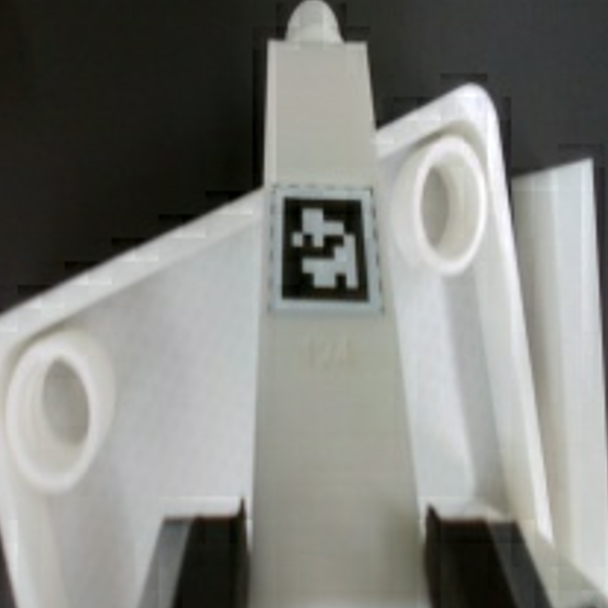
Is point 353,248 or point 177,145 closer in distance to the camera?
point 353,248

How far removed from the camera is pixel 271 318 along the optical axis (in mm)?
97

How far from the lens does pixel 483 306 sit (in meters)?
0.22

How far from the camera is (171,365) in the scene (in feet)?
0.67

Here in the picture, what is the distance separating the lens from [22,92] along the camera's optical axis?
7.51 inches

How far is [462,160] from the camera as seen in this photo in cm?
19.4

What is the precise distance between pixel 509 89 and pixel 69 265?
0.678ft

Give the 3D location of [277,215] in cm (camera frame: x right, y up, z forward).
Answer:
(-0.6, 1.1, 10.7)

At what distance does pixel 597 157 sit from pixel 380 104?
115 mm

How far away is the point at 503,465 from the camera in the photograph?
8.99 inches

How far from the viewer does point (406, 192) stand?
0.654ft

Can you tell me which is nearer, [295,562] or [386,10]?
[295,562]

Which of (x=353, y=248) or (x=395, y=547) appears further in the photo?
(x=353, y=248)

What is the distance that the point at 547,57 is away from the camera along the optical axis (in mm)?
228

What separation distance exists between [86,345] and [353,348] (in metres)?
0.13

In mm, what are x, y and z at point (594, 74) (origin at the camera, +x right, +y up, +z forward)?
(146, 65, 233)

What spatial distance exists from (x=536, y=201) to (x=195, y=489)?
0.565ft

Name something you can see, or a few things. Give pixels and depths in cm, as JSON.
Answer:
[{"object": "leg", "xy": [330, 304], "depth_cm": 9.9}]
